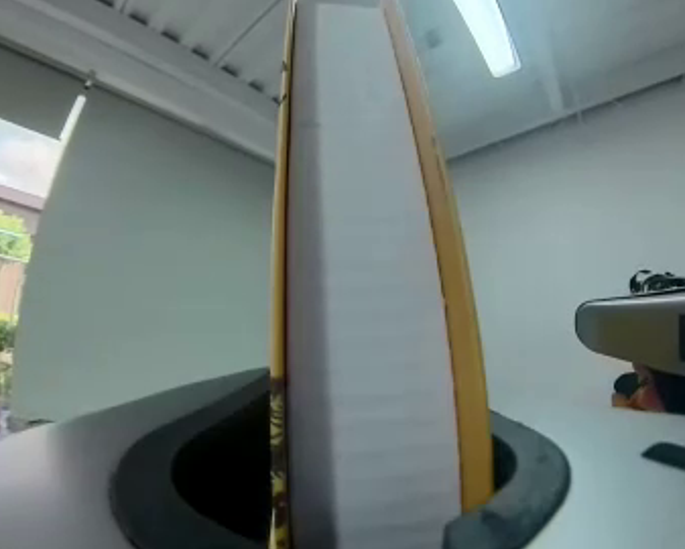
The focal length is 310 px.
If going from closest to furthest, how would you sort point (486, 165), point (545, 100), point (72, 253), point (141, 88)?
point (72, 253) < point (141, 88) < point (545, 100) < point (486, 165)

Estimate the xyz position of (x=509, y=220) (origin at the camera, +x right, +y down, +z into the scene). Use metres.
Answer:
(1.506, -0.442, 2.539)

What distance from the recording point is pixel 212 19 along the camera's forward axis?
4.684 ft

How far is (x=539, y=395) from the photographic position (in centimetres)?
227.3

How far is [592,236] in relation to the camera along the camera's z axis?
2.092 m

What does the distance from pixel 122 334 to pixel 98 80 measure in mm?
1622

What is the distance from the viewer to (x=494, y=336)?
100.68 inches

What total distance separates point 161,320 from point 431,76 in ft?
8.361

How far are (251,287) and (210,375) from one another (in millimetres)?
670

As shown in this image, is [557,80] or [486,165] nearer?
[557,80]

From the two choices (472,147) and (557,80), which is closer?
(557,80)

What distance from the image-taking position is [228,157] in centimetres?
221.2

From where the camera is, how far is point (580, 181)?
2.144 metres

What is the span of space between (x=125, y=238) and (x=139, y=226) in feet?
0.386

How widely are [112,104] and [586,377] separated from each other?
3.974 meters

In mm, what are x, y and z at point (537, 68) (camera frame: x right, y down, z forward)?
(1574, -1560, 1823)

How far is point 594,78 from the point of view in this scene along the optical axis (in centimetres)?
177.2

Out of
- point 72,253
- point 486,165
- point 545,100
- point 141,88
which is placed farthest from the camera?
point 486,165

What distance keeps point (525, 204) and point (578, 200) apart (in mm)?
458

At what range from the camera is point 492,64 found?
57.11 inches

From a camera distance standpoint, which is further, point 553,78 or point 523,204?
point 523,204

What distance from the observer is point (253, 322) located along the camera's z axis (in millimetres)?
2193

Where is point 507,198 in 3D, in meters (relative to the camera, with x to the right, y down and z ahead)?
(1.520, -0.655, 2.556)
